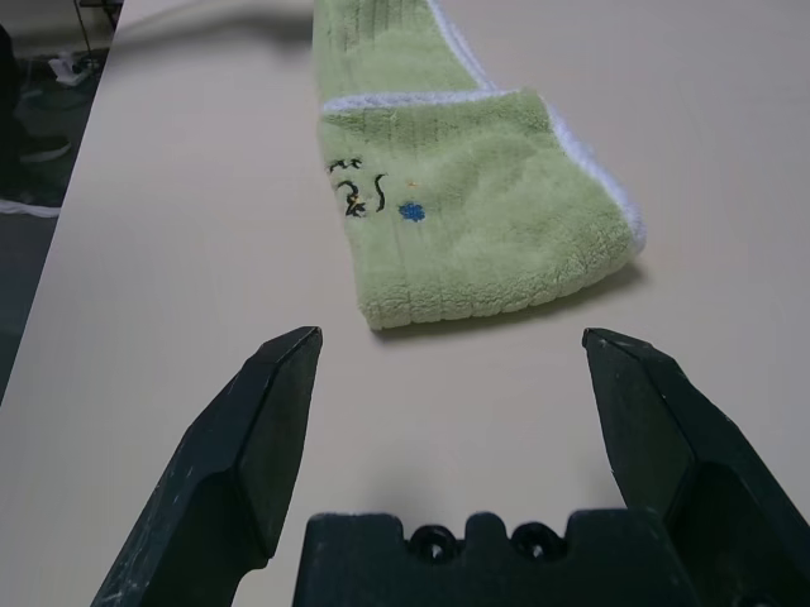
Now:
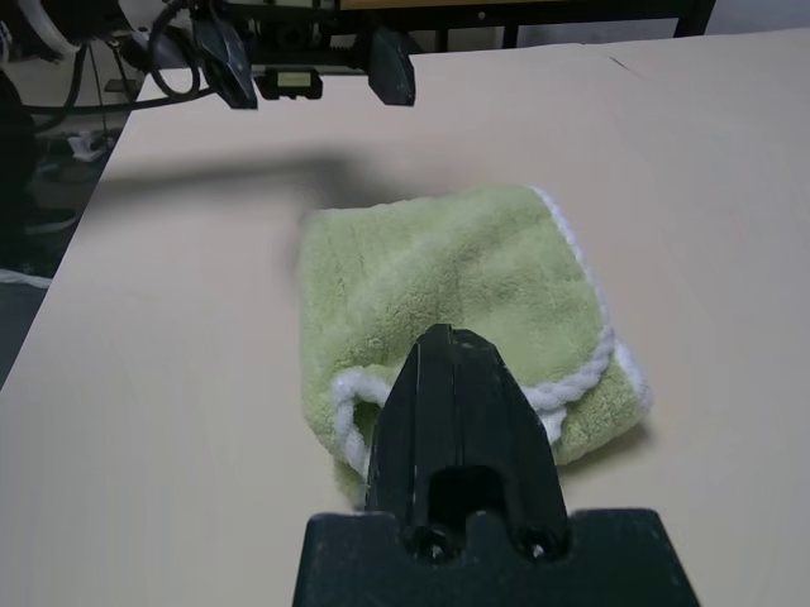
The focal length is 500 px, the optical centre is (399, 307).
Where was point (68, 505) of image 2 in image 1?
[119, 371]
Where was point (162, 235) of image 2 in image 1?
[171, 138]
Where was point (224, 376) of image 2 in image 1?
[246, 261]
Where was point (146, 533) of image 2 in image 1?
[191, 390]
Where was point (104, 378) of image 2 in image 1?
[134, 267]
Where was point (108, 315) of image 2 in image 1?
[129, 213]
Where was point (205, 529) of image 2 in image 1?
hidden
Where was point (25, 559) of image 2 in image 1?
[90, 412]
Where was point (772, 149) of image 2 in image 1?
[786, 34]
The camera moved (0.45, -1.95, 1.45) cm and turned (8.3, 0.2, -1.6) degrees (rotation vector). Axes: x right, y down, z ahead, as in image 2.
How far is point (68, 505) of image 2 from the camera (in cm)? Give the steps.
Same point in image 1: (119, 371)
Lens distortion: small
With the camera's turn undone = (119, 371) rotated by (-8.3, -0.2, 1.6) degrees = (106, 439)
Disparity in y = 439 - 505 = -66 px
Pixels from centre = 439 - 307 = 132 px
Depth = (focal length * move down - pixels from centre * move ahead) / disparity = (500 * (-1.95) - 132 * 1.45) / (-66) = (-975 - 191.4) / (-66) = -1166.4 / (-66) = 17.7 cm
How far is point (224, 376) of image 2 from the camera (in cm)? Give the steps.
Same point in image 1: (246, 261)
Lens distortion: small
With the camera's turn undone = (246, 261) rotated by (-8.3, -0.2, 1.6) degrees = (245, 329)
Disparity in y = 329 - 376 = -47 px
Pixels from centre = 329 - 307 = 22 px
Depth = (focal length * move down - pixels from centre * move ahead) / disparity = (500 * (-1.95) - 22 * 1.45) / (-47) = (-975 - 31.9) / (-47) = -1006.9 / (-47) = 21.4 cm
